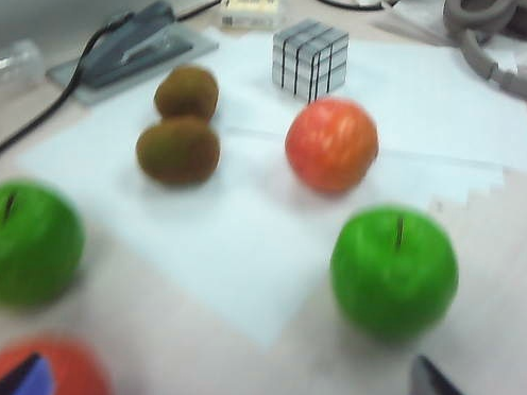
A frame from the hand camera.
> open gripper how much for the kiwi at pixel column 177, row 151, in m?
0.067
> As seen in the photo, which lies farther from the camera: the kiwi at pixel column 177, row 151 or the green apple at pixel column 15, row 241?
kiwi
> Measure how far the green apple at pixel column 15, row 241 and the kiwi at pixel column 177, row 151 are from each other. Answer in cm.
13.9
